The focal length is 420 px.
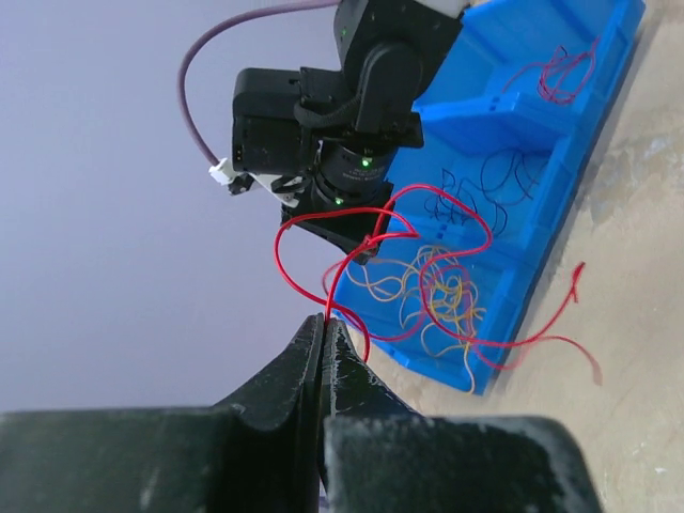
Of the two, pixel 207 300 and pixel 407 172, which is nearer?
pixel 407 172

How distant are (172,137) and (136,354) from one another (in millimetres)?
367

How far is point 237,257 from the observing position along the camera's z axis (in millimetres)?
748

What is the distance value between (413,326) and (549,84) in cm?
37.5

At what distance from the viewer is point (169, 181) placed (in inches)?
26.62

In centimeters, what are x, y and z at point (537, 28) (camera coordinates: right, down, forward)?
(23.9, -29.4, 52.3)

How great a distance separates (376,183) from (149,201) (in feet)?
1.599

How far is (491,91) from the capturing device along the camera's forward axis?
633 millimetres

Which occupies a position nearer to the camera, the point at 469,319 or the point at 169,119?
the point at 469,319

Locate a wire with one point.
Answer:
(428, 267)

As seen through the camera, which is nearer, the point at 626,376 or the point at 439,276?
the point at 626,376

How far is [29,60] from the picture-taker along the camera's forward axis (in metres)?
0.568

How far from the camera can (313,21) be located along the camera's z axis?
733 mm

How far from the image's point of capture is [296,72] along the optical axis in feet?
0.920

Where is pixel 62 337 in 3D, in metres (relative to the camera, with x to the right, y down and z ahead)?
(-0.450, 0.121, 0.647)

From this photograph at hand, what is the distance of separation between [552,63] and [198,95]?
20.91 inches

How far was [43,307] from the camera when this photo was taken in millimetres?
628

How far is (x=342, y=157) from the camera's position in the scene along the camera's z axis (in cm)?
29.3
